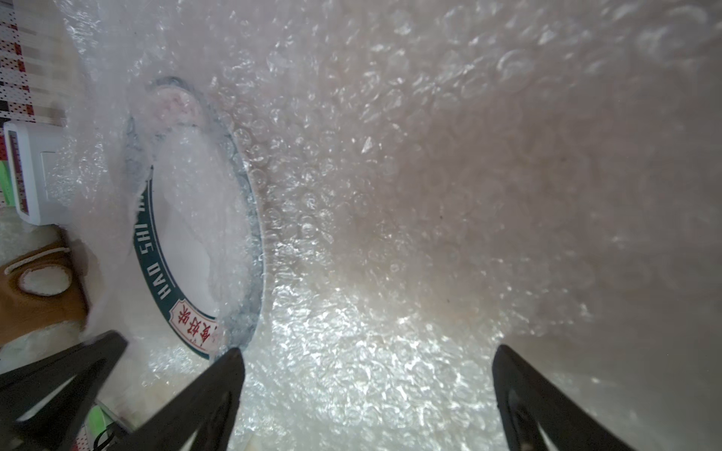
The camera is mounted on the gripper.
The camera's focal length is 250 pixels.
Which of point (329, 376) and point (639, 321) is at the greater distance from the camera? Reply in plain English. Point (329, 376) is farther.
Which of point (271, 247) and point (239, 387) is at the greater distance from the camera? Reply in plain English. Point (271, 247) is farther.
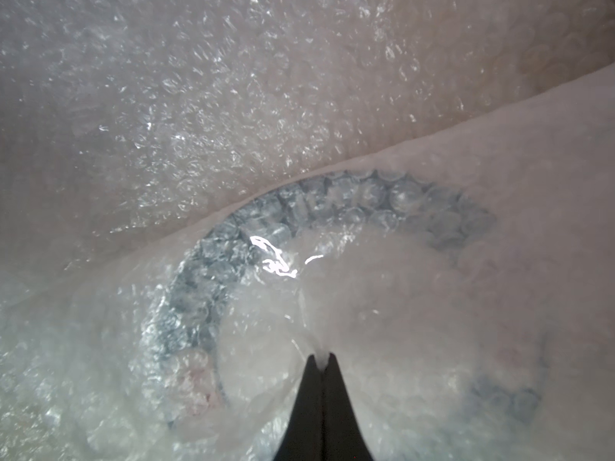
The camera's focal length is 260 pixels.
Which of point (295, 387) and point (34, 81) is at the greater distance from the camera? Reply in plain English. Point (34, 81) is farther.
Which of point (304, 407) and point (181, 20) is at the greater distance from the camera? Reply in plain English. Point (181, 20) is farther.
